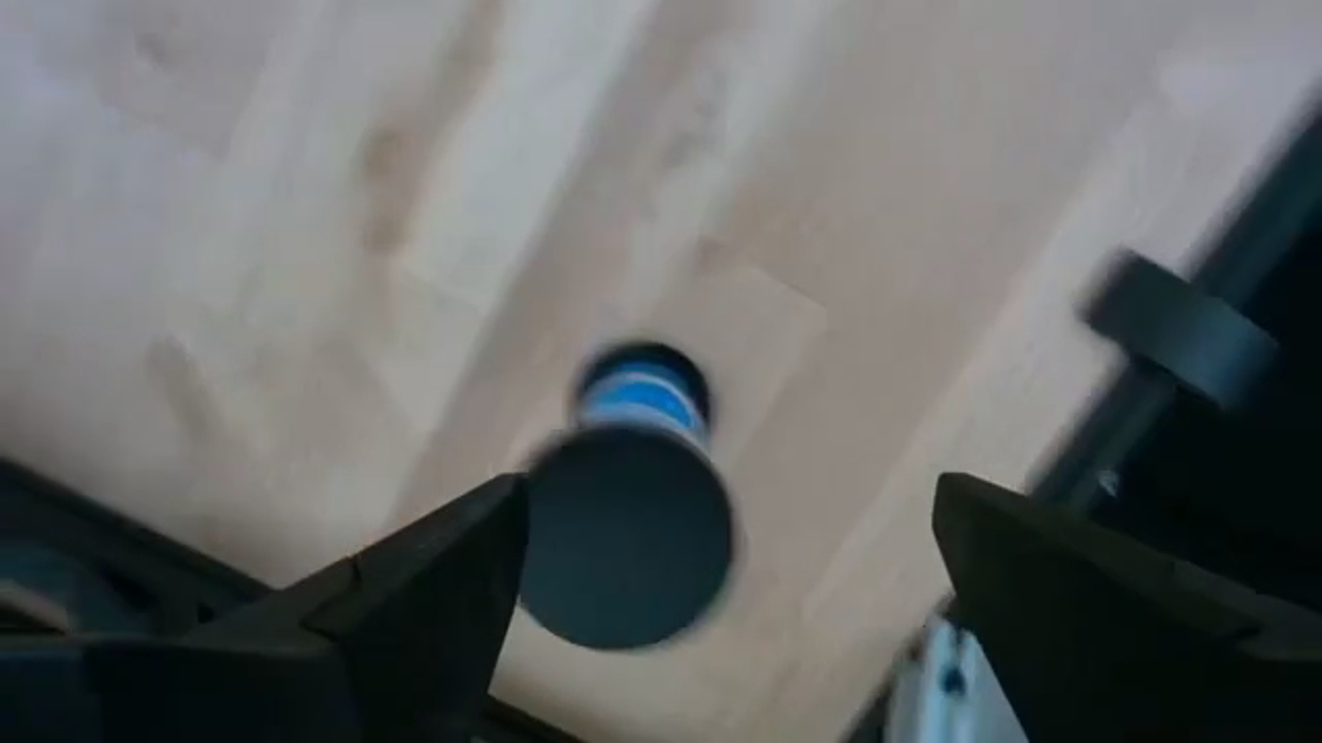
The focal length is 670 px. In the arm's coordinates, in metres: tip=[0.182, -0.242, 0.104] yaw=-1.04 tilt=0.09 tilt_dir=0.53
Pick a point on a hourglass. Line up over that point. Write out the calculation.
Hourglass: pixel (628, 506)
Going straight down, the gripper lands at: (723, 471)
Gap right in the picture ~ -0.017 m
Gap up in the picture ~ -0.007 m
Picture right, in the arm's axes = (cos(yaw), sin(yaw)) = (cos(-1.04), sin(-1.04)) = (0.506, -0.862)
Picture up, in the arm's axes = (-sin(yaw), cos(yaw)) = (0.862, 0.506)
Move = gap right * picture right + gap up * picture up = -0.017 * (0.506, -0.862) + (-0.007) * (0.862, 0.506) = (-0.015, 0.011) m
New position = tip + move = (0.182, -0.242) + (-0.015, 0.011) = (0.167, -0.231) m
Length of the move = sqrt((-0.015)**2 + 0.011**2) = 0.019 m
Lined up to begin with (within 0.02 m)? 0.019 < 0.02, so yes
